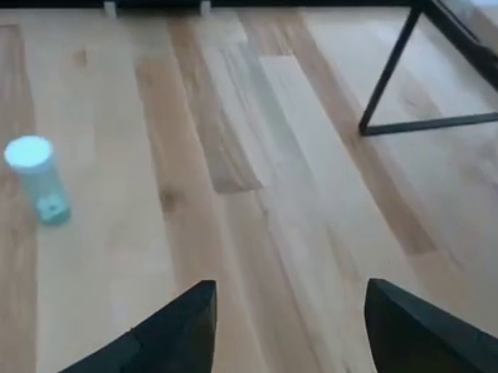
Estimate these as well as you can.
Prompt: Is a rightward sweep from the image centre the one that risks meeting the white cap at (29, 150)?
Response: no

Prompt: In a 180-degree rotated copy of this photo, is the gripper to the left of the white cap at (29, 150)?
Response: yes

